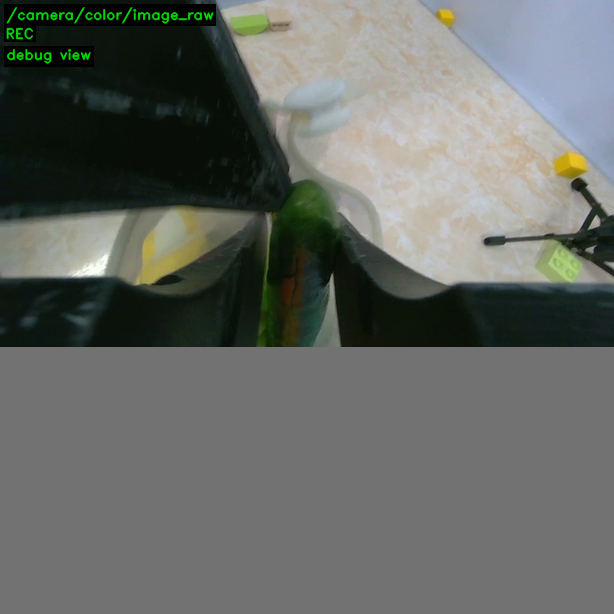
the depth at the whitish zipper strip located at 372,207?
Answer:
37.0 centimetres.
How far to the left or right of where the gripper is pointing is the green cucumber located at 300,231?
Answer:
Right 0.2 centimetres.
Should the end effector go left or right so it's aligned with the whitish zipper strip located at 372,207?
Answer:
Right.
